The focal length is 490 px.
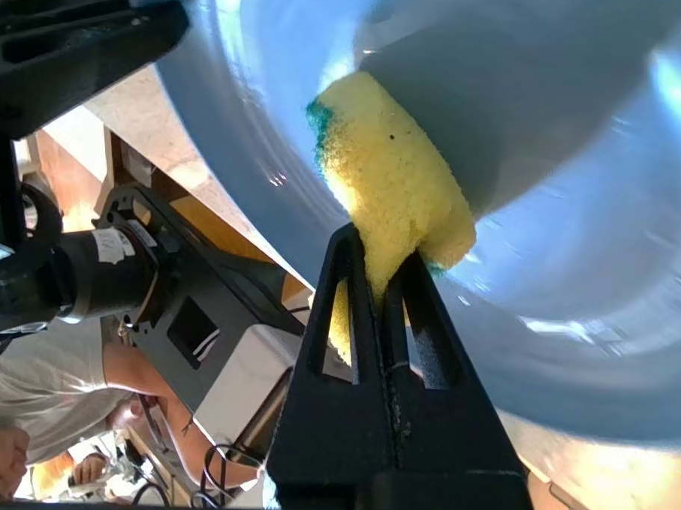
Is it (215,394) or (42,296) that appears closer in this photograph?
(42,296)

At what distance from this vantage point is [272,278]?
468 millimetres

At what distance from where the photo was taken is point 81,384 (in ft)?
3.12

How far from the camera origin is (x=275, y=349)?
1.355ft

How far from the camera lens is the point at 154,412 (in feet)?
3.51

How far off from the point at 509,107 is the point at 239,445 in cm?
41.2

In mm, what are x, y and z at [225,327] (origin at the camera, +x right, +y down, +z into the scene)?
(-107, 67, 445)

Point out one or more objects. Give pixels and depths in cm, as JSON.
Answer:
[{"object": "grey shirt", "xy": [16, 395], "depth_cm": 91.8}]

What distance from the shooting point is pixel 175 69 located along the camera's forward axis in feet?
0.57

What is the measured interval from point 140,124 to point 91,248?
0.12 m

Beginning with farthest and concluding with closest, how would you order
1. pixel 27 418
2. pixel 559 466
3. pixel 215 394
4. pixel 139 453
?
1. pixel 139 453
2. pixel 27 418
3. pixel 215 394
4. pixel 559 466

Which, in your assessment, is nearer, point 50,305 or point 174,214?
point 50,305

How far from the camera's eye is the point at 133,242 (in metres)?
0.46

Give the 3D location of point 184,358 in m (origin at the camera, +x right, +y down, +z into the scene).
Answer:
(-0.156, 0.104, 0.478)

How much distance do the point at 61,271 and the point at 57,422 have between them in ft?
2.74

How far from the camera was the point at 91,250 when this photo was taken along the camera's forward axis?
428 mm

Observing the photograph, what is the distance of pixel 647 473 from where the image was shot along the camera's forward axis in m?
0.23

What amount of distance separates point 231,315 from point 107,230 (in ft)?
0.47
